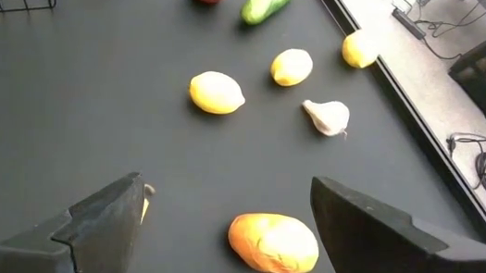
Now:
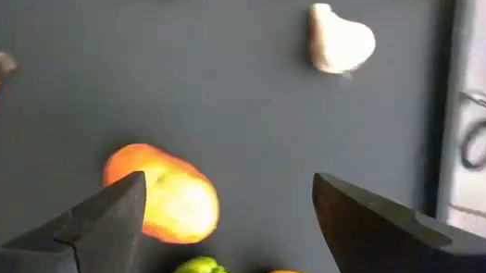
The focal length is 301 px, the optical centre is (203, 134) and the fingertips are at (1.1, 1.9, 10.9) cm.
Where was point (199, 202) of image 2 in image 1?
[301, 234]
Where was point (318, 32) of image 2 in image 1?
[313, 115]
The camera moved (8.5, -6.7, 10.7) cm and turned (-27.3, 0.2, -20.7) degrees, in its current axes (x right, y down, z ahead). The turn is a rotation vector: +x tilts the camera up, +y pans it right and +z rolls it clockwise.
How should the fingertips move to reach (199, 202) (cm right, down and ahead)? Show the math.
Match in image 1: (301, 234)
Lens distortion: small
With the camera's turn undone = (301, 234) rotated by (27.3, -0.2, 20.7) degrees = (280, 116)
Shift in y = 116 - 202 = -86 px
Pixels from centre = 116 - 134 = -18 px
Depth = (focal length * move down - pixels from centre * move ahead) / shift = (301 * (-6.7) - (-18) * 10.7) / (-86) = (-2016.7 - (-192.6)) / (-86) = -1824.1 / (-86) = 21.2 cm
Right of the camera = (x - centre x) * depth / focal length = (199 - 203) * 21.2 / 301 = -0.3 cm
Down from the camera = (y - centre y) * depth / focal length = (202 - 134) * 21.2 / 301 = 4.8 cm
Offset = (right, down, depth) - fingertips = (-0.3, 4.8, 21.2) - (1.1, 1.9, 10.9) = (-1.4, 2.9, 10.3) cm
Between the fingers? no
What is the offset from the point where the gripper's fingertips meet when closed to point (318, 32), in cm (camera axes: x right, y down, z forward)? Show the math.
Match in image 1: (313, 115)
Lens distortion: small
With the camera's turn undone = (313, 115) rotated by (27.3, -0.2, 20.7) degrees = (353, 7)
Shift in x = 353 - 318 = 35 px
Pixels from centre = 353 - 203 = 150 px
Depth = (focal length * move right - pixels from centre * move ahead) / shift = (301 * 8.5 - 150 * 10.7) / 35 = (2558.5 - 1605) / 35 = 953.5 / 35 = 27.2 cm
Right of the camera = (x - centre x) * depth / focal length = (318 - 203) * 27.2 / 301 = 10.4 cm
Down from the camera = (y - centre y) * depth / focal length = (32 - 134) * 27.2 / 301 = -9.2 cm
Offset = (right, down, depth) - fingertips = (10.4, -9.2, 27.2) - (1.1, 1.9, 10.9) = (9.3, -11.1, 16.3) cm
Between the fingers? no
